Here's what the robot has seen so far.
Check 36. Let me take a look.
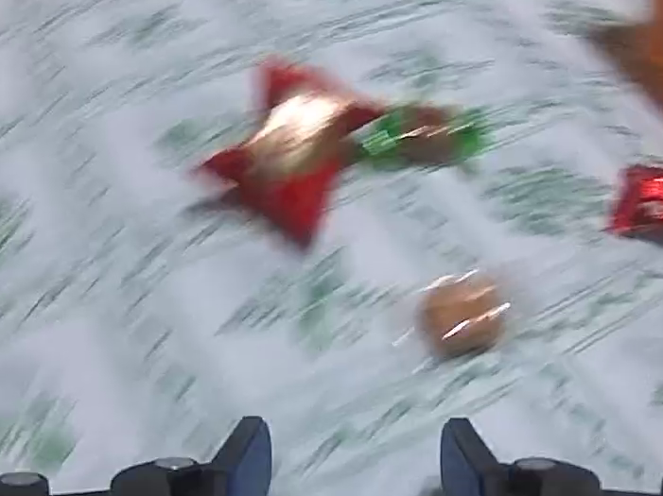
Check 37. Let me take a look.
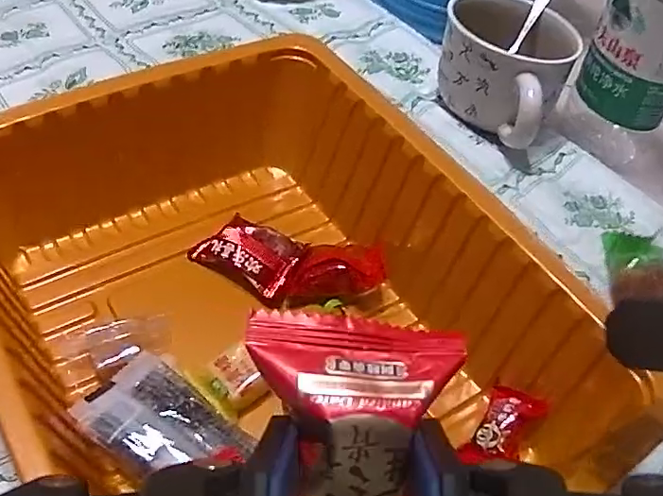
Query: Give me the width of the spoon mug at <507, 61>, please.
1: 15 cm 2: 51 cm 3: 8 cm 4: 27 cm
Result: 3
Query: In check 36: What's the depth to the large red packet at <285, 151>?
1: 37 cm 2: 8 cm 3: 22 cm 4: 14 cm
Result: 3
